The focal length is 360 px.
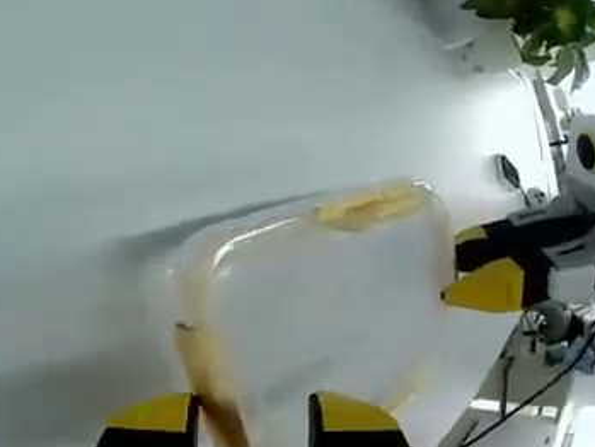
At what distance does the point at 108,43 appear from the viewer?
0.16 metres

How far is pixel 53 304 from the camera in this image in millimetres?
133

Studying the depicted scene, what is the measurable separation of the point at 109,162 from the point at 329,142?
162mm

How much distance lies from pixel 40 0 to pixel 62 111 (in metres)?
0.07

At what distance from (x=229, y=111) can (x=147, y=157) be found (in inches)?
2.43

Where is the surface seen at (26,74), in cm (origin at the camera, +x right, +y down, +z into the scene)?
(-13.0, -7.5, 12.9)

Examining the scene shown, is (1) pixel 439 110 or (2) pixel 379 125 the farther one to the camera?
(1) pixel 439 110

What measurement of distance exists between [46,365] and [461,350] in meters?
0.43

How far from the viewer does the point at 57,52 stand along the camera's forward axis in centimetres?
14.0

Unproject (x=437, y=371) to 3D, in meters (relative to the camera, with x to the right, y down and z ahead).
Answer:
(0.157, 0.159, 0.351)

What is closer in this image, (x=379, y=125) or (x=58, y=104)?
(x=58, y=104)

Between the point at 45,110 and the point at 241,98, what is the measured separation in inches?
4.68

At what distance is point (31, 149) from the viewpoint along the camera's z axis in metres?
0.13

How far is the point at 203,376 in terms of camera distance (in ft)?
0.36

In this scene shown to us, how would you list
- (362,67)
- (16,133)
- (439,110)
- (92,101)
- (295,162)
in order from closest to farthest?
(16,133)
(92,101)
(295,162)
(362,67)
(439,110)

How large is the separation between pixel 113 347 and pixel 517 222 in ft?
0.88

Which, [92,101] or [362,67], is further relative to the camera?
[362,67]

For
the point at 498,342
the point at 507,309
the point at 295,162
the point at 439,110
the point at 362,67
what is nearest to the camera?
the point at 507,309

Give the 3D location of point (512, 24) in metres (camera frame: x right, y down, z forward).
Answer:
(0.333, -0.294, 0.410)

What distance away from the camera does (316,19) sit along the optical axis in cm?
27.8

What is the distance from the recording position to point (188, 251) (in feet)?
0.59

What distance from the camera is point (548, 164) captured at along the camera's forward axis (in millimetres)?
1132

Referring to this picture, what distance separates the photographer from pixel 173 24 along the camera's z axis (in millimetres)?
187
